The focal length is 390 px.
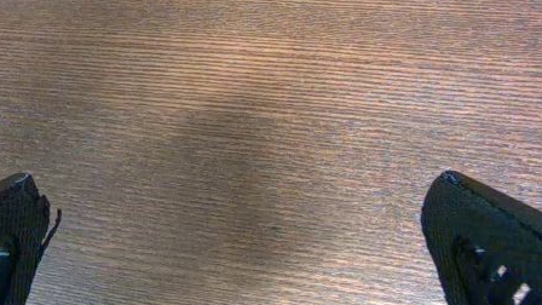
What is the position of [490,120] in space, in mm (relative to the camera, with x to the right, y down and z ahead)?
(97, -15, 183)

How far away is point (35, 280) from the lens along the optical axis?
164mm

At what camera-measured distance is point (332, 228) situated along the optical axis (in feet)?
0.560

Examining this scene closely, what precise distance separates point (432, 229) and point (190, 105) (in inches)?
4.81

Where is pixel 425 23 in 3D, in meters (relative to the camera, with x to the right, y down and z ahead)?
(0.075, -0.064, 0.197)

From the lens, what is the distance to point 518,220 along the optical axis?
0.076 metres

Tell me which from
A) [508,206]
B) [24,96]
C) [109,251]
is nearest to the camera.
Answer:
[508,206]

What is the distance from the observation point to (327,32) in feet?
0.646

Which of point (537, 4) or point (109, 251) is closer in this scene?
point (109, 251)

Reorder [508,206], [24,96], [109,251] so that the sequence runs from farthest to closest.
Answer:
1. [24,96]
2. [109,251]
3. [508,206]

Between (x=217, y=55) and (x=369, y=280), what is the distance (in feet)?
0.405

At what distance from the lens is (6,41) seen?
0.646 feet

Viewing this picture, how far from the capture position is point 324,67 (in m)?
0.191

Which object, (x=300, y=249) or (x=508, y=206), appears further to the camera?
(x=300, y=249)

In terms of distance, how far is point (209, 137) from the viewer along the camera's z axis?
18.2 cm

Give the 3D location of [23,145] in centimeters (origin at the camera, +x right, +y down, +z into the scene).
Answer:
(-12.1, -0.3, 18.1)

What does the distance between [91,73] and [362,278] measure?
16.0 centimetres

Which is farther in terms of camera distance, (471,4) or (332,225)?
(471,4)

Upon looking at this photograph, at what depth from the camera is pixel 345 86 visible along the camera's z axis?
18.9cm

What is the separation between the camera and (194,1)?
0.202 m

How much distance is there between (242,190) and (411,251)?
74mm

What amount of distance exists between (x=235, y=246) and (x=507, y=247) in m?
0.110

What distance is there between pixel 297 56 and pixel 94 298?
0.470 ft
